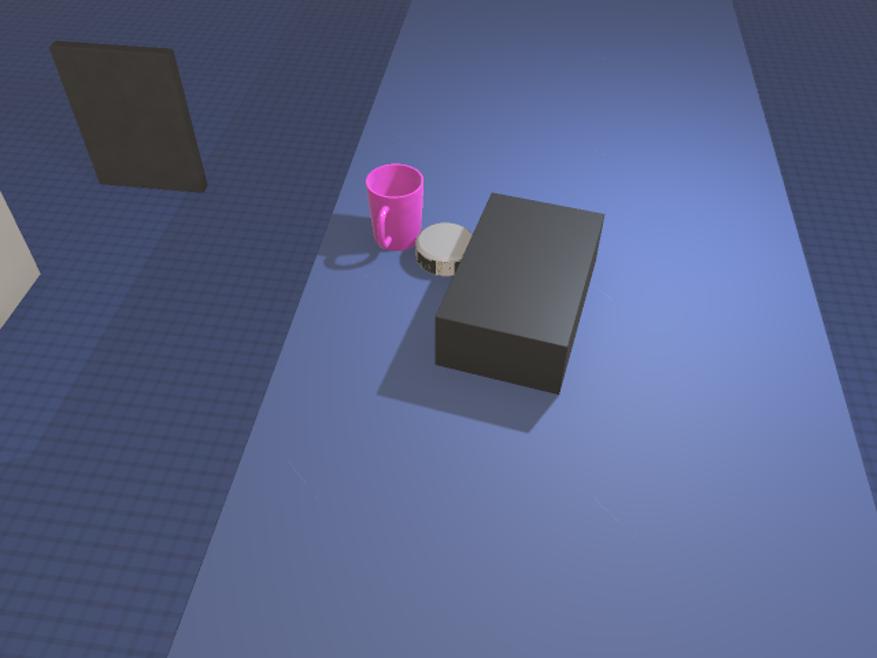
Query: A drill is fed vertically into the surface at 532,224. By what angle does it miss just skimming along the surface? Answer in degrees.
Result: Around 90°
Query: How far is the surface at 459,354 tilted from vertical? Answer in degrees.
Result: Around 0°
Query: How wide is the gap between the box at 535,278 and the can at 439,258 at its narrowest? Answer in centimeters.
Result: Around 0.6 cm
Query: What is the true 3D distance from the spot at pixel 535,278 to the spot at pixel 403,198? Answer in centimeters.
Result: Around 22.8 cm
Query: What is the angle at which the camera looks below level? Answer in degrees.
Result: Around 46°
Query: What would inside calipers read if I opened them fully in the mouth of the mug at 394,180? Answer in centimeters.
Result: Around 7.5 cm
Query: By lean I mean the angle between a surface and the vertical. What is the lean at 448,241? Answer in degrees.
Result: Around 90°
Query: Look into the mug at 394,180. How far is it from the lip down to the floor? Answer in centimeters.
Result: Around 9.4 cm
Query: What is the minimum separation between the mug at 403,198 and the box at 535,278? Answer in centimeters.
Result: Around 9.3 cm
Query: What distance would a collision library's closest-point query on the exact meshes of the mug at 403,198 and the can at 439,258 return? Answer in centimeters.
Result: Around 0.9 cm
